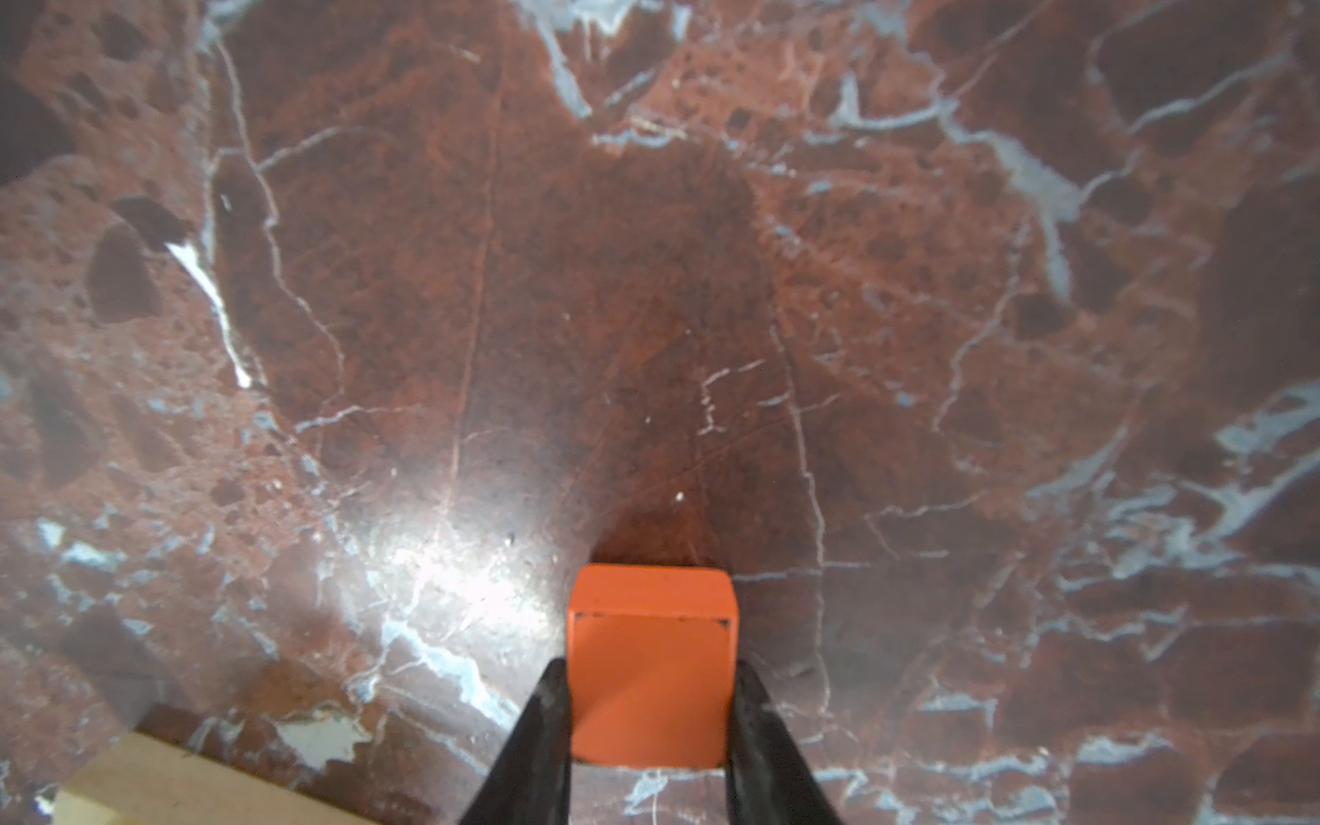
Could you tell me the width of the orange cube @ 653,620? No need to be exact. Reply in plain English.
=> Best guess: 29 millimetres.
